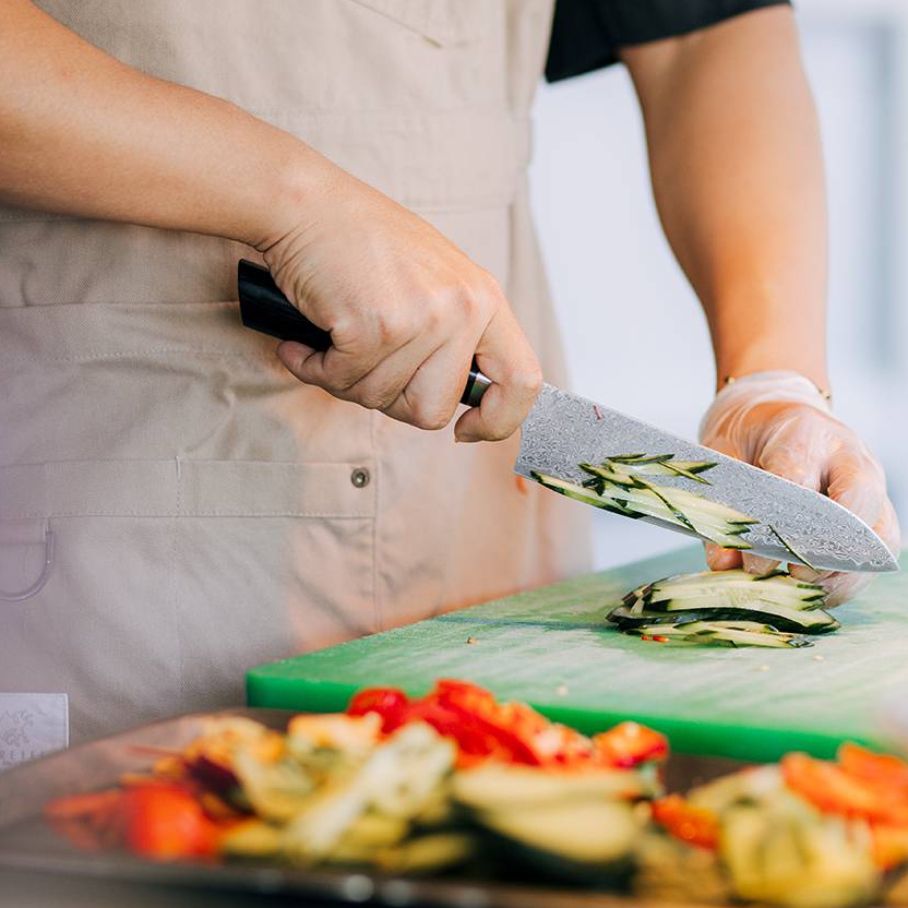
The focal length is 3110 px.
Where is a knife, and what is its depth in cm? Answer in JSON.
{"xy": [626, 439], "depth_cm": 160.2}
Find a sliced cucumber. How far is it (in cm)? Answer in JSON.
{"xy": [731, 614], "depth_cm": 154.9}
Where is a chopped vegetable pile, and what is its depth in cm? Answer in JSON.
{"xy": [517, 808], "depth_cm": 101.6}
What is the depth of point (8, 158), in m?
1.51
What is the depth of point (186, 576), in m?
1.65
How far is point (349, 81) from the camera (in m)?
1.69
